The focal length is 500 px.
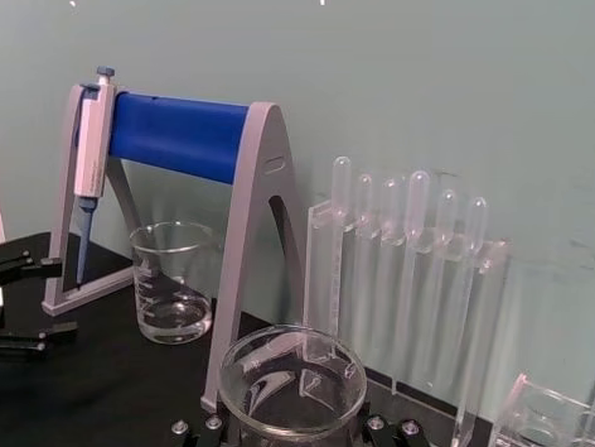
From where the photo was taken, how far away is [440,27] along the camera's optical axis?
39.0cm

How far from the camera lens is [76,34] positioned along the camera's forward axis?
0.683 metres

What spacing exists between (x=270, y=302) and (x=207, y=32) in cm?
31.4

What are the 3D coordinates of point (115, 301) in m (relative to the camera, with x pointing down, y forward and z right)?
(0.100, 0.624, -0.234)

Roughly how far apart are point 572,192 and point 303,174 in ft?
0.790

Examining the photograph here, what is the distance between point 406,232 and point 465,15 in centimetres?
16.7

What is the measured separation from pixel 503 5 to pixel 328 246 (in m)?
0.229

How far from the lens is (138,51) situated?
61.4cm

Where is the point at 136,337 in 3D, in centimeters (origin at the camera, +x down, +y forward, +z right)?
(12.9, 55.0, -18.2)

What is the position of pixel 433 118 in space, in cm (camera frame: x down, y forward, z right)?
(-8.6, 41.2, 11.0)

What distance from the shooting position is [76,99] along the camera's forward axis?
21.46 inches

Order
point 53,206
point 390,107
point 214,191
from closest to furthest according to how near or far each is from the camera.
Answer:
point 390,107 → point 214,191 → point 53,206

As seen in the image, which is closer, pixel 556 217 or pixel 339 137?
pixel 556 217

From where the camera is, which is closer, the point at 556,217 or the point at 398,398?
the point at 556,217

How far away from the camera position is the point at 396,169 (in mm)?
446

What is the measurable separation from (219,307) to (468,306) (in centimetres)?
21.3

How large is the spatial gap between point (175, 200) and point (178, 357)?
0.729 ft

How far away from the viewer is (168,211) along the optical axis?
67.1 cm

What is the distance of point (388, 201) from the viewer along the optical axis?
0.397 m

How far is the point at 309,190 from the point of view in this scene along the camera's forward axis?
0.510 meters

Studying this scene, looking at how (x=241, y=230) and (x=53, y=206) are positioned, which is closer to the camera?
(x=241, y=230)

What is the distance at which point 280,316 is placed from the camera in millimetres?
587

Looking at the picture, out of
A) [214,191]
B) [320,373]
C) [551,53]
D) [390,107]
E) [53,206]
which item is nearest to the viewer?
[320,373]
